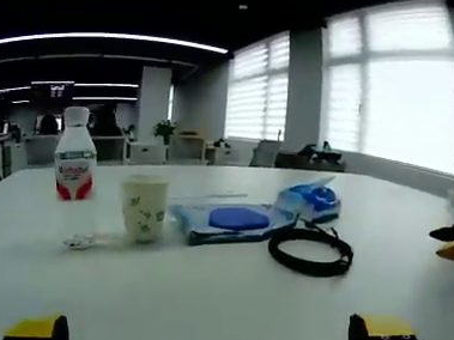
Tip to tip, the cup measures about 3.6 in.
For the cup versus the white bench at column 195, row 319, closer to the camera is the white bench.
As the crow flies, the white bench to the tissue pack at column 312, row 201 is 14.5 in.
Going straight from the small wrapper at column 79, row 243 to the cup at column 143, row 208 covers 4.4 in.
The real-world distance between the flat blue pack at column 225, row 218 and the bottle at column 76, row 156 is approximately 14.1 in.
